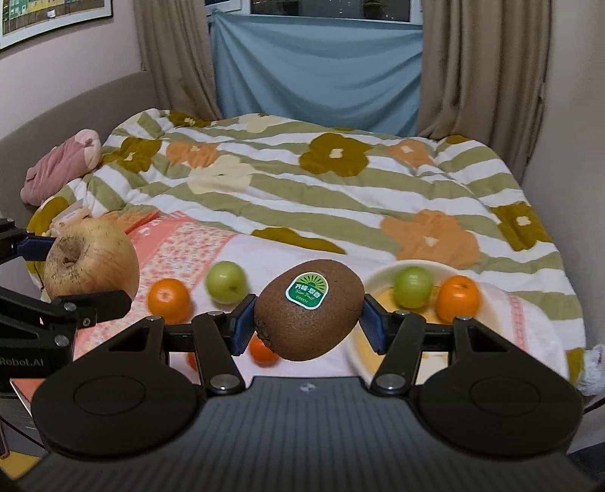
Operator: If I exchange the positions of the brown kiwi seen at [297, 332] and the green round fruit seen at [412, 289], which way does the green round fruit seen at [412, 289] travel in this photo, right or left?
Robot: left
Operator: Suppose a pointer is wrongly resting on the green round fruit seen at [412, 289] instead of the brown kiwi seen at [297, 332]. To fix it, should it slide right or left in the picture?
Robot: left
Operator: From which side should air be blown at the orange seen at [458, 296] to move it away from the photo's middle, right or left?
Robot: left
